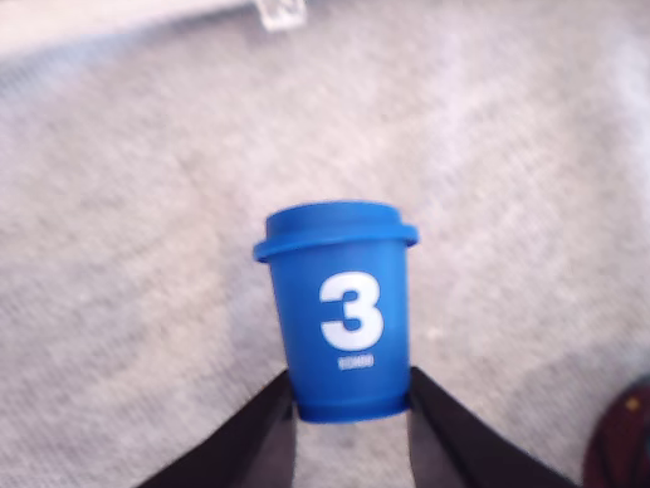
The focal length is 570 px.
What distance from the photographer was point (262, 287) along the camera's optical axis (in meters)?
0.16

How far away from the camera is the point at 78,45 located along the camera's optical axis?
165 millimetres

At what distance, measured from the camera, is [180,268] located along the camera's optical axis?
0.16 m

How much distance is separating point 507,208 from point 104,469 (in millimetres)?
137

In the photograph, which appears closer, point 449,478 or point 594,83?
point 449,478

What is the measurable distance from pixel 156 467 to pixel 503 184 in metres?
0.13

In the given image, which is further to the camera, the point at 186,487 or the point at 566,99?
the point at 566,99

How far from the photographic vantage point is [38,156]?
161 mm

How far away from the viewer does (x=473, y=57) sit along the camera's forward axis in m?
0.18

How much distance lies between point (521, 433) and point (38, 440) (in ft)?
0.44

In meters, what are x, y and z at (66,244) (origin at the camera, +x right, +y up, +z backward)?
(-0.072, 0.000, -0.159)

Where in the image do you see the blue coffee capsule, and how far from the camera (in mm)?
[342, 311], 110 mm

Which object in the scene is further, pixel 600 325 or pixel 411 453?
pixel 600 325

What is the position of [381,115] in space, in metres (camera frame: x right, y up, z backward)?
(0.017, 0.039, -0.174)

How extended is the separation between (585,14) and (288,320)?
5.75 inches

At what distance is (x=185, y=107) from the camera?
168mm

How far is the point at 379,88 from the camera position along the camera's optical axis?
175 millimetres

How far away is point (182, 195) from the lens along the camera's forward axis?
0.16 m
